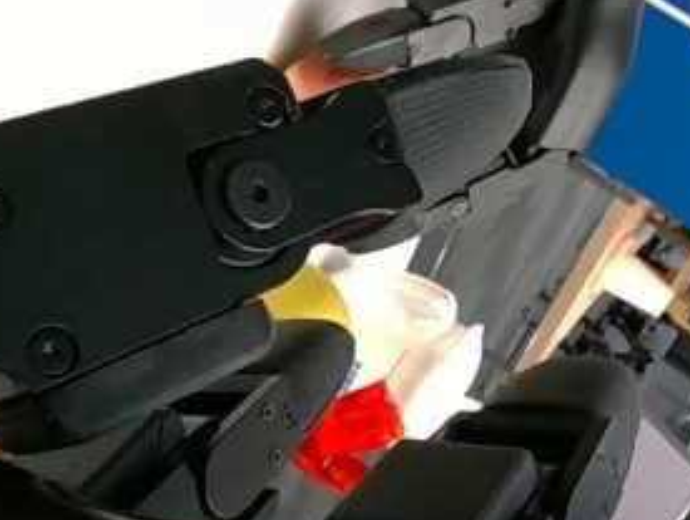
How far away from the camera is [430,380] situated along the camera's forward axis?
54.2 centimetres

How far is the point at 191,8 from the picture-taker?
358 millimetres

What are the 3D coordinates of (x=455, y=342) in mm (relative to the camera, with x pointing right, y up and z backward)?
(62, -46, -548)

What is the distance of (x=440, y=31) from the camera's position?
409 mm

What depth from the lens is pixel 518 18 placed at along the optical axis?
1.367ft

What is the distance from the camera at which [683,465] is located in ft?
4.887

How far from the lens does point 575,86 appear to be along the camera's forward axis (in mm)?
415

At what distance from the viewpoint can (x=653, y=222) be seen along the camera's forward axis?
4.601 feet

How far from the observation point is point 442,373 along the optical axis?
1.807ft

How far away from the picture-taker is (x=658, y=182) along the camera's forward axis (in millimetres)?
1201
